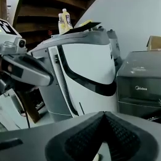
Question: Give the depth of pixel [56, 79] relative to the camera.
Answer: 71.6 cm

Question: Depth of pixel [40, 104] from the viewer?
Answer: 188.6 cm

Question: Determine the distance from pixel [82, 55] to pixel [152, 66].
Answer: 41.8 cm

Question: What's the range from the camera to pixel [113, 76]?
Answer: 70.1 cm

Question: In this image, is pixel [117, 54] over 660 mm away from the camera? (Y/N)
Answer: Y

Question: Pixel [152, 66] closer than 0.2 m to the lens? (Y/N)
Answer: N

